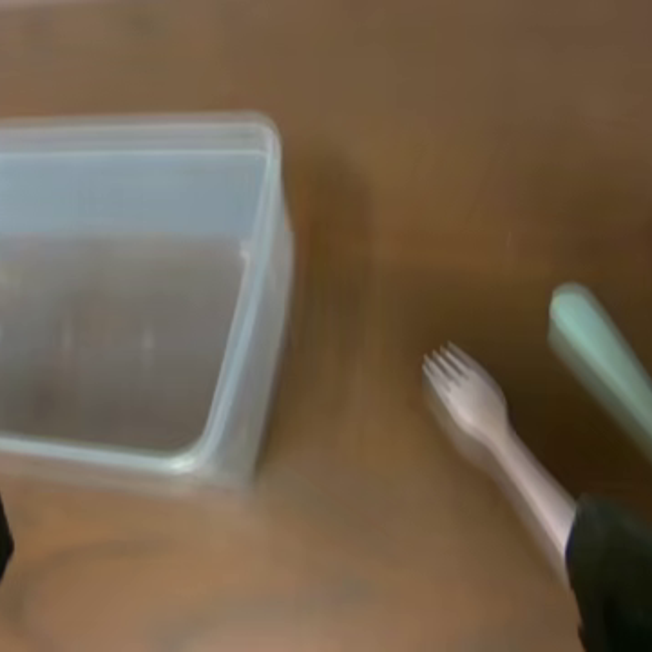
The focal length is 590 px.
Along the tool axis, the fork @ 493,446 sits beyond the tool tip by 6.9 in.
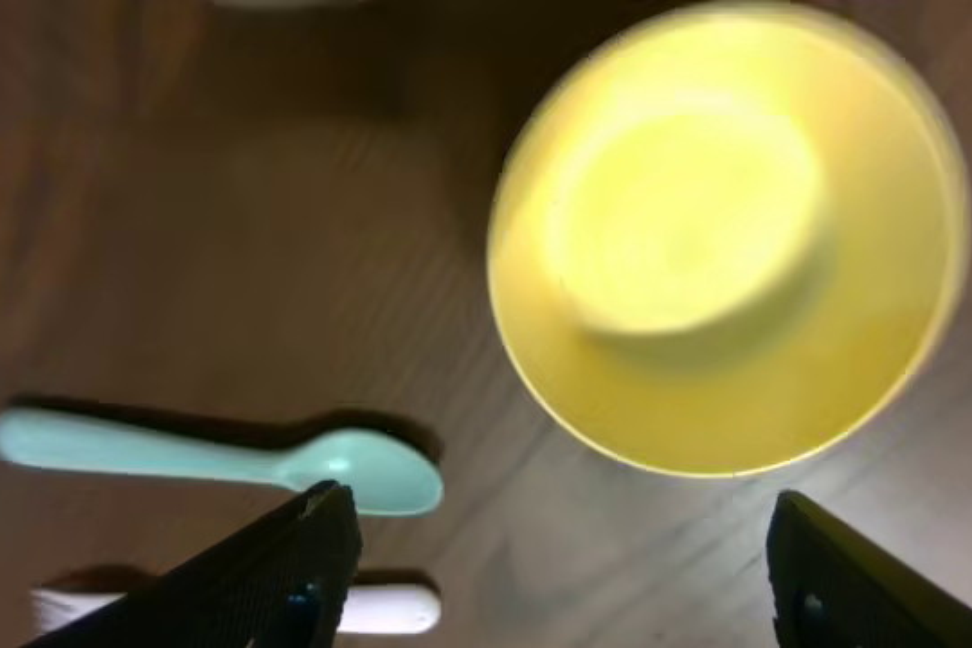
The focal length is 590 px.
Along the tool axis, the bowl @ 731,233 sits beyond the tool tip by 4.2 in.
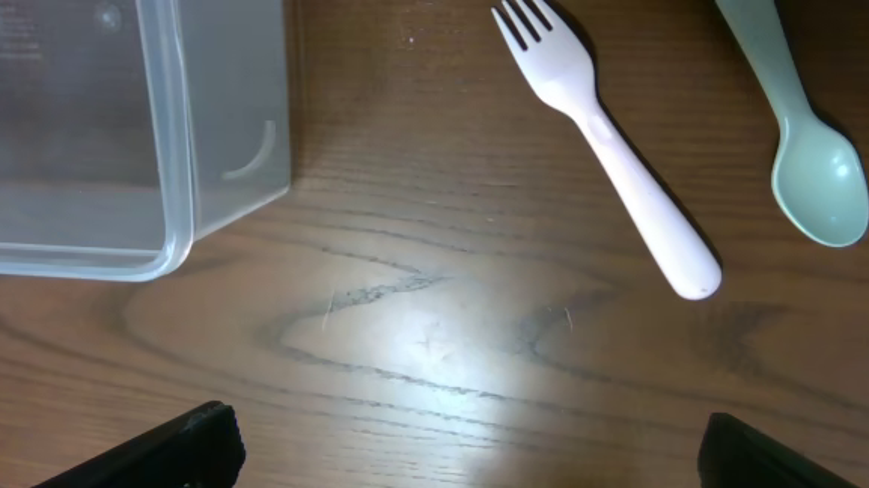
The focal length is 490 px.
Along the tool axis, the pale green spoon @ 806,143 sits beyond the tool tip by 5.1 in.
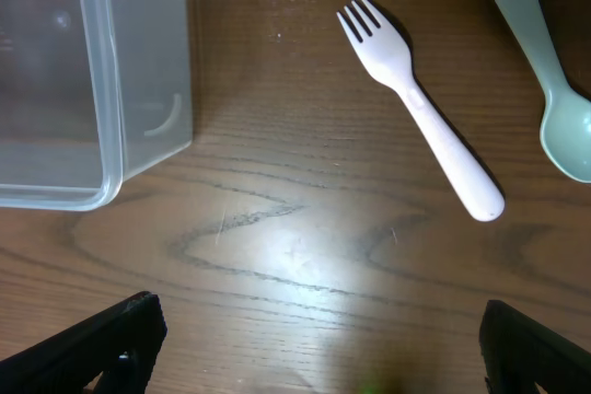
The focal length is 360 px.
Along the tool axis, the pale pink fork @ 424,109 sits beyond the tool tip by 5.7 in.
